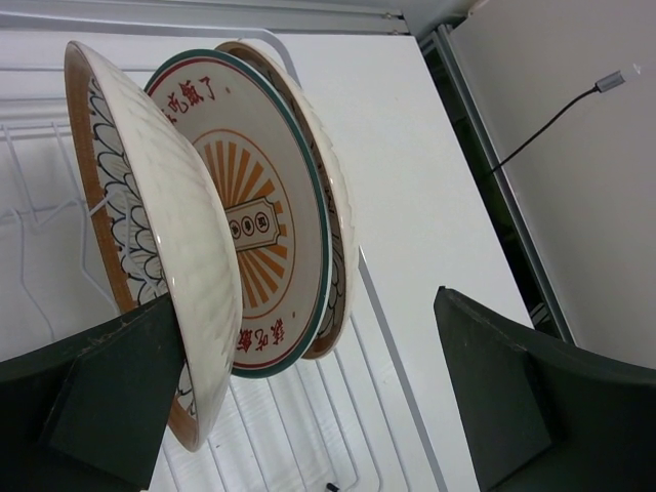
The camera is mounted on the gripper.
Operator: How far is the dish rack at [308, 437] from my fingertips?
A. 22 inches
B. 11 inches
Robot: B.
